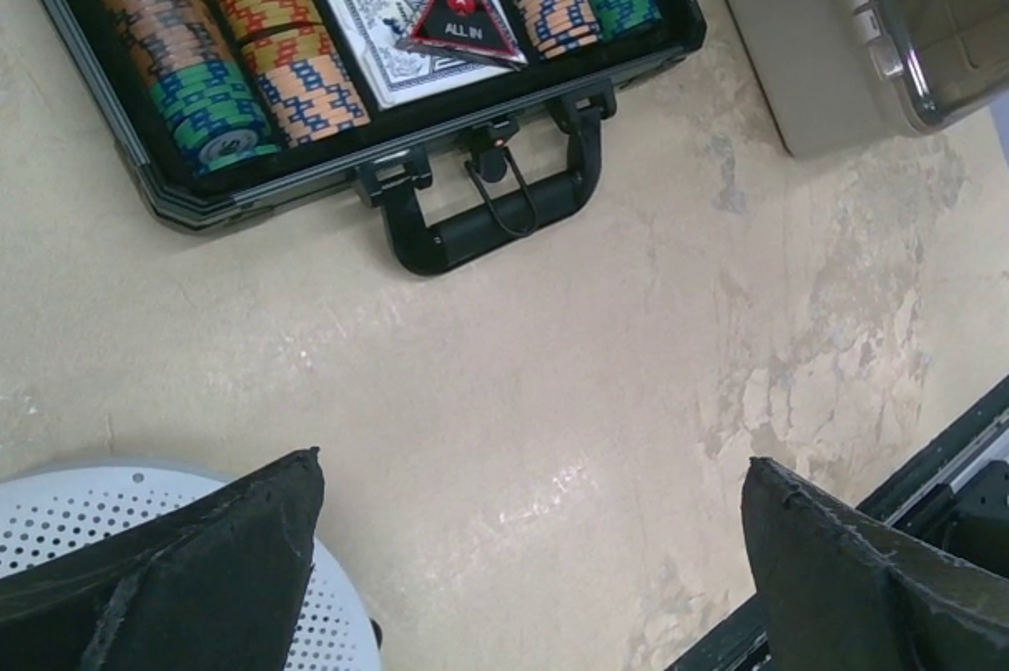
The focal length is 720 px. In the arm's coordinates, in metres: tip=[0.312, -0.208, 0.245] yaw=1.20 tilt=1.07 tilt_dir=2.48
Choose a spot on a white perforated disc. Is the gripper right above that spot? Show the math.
White perforated disc: pixel (24, 520)
Where the gripper would land: (330, 462)
Gap right in the picture ≈ -0.110 m
Gap up in the picture ≈ -0.019 m
Picture right, in the arm's axes = (cos(yaw), sin(yaw)) = (cos(1.20), sin(1.20)) = (0.362, 0.932)
Picture up, in the arm's axes = (-sin(yaw), cos(yaw)) = (-0.932, 0.362)
Move = gap right * picture right + gap up * picture up = -0.110 * (0.362, 0.932) + (-0.019) * (-0.932, 0.362) = (-0.022, -0.109) m
New position = tip + move = (0.312, -0.208) + (-0.022, -0.109) = (0.290, -0.317) m
Length of the move = sqrt((-0.022)^2 + (-0.109)^2) = 0.111 m
Lined up (within 0.02 m)? 0.111 >= 0.02, so no
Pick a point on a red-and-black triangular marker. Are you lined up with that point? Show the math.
Red-and-black triangular marker: pixel (459, 25)
Where the gripper would land: (330, 462)
Gap right in the picture ≈ 0.043 m
Gap up in the picture ≈ 0.223 m
Picture right, in the arm's axes = (cos(yaw), sin(yaw)) = (cos(1.20), sin(1.20)) = (0.362, 0.932)
Picture up, in the arm's axes = (-sin(yaw), cos(yaw)) = (-0.932, 0.362)
Move = gap right * picture right + gap up * picture up = 0.043 * (0.362, 0.932) + 0.223 * (-0.932, 0.362) = (-0.192, 0.121) m
New position = tip + move = (0.312, -0.208) + (-0.192, 0.121) = (0.120, -0.087) m
Length of the move = sqrt((-0.192)^2 + 0.121^2) = 0.227 m
Lined up (within 0.02 m)? 0.227 >= 0.02, so no
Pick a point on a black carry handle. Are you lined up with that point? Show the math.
Black carry handle: pixel (434, 246)
Where the gripper would land: (330, 462)
Gap right in the picture ≈ 0.039 m
Gap up in the picture ≈ 0.109 m
Picture right, in the arm's axes = (cos(yaw), sin(yaw)) = (cos(1.20), sin(1.20)) = (0.362, 0.932)
Picture up, in the arm's axes = (-sin(yaw), cos(yaw)) = (-0.932, 0.362)
Move = gap right * picture right + gap up * picture up = 0.039 * (0.362, 0.932) + 0.109 * (-0.932, 0.362) = (-0.087, 0.076) m
New position = tip + move = (0.312, -0.208) + (-0.087, 0.076) = (0.225, -0.132) m
Length of the move = sqrt((-0.087)^2 + 0.076^2) = 0.116 m
Lined up (within 0.02 m)? 0.116 >= 0.02, so no
